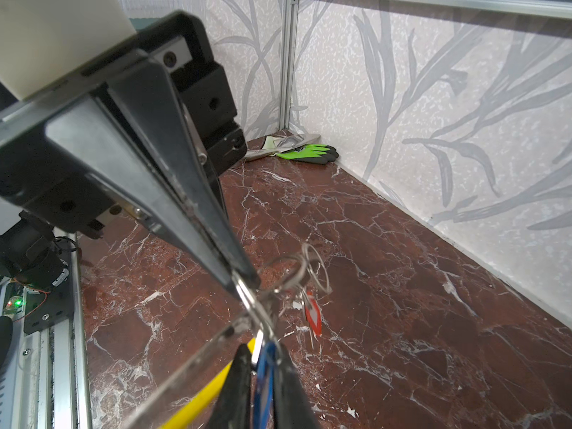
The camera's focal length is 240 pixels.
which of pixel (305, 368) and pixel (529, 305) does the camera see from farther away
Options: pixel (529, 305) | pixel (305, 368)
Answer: pixel (529, 305)
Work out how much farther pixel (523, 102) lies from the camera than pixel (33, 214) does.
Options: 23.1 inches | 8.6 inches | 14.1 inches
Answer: 14.1 inches
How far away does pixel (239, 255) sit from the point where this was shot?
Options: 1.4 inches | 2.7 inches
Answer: 2.7 inches
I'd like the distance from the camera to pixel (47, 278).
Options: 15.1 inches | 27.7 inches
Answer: 15.1 inches
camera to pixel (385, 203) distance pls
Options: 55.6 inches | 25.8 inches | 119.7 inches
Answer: 25.8 inches
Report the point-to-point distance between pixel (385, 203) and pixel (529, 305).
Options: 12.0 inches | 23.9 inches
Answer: 12.0 inches
